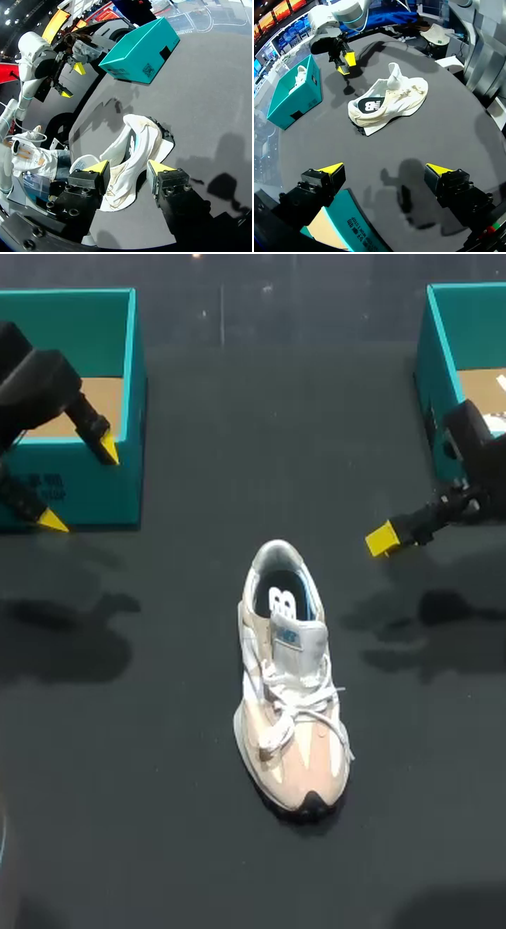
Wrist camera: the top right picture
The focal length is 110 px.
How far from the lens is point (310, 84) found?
0.39 metres

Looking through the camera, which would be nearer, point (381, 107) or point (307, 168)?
point (381, 107)

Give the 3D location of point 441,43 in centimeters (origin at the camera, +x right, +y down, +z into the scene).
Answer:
(101.4, -142.2, 129.1)

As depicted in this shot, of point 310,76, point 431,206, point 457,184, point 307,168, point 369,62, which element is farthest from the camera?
point 369,62

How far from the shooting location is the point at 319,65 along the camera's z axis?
0.66 m

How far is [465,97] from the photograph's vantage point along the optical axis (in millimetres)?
352

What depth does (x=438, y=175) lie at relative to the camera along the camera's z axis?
77 millimetres

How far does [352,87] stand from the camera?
0.47 metres

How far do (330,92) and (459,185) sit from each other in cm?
55.6

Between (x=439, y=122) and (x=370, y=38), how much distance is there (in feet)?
2.87

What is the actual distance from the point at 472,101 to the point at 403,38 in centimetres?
278.9

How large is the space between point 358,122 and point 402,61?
41.0 cm

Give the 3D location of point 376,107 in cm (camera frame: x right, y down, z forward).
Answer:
(-1.0, -5.4, 31.7)

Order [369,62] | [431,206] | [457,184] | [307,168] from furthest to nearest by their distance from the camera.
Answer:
[369,62], [307,168], [431,206], [457,184]

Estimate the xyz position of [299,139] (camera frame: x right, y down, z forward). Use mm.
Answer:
(-372, 60, 405)

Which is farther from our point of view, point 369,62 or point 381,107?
point 369,62

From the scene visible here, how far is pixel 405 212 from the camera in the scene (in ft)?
0.78

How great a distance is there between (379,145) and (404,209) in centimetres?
20.9

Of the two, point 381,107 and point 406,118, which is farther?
point 406,118

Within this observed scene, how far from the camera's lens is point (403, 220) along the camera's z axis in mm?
227

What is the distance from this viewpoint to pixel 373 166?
0.31 meters

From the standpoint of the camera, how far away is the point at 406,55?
52.3 cm

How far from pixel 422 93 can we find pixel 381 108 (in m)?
0.15
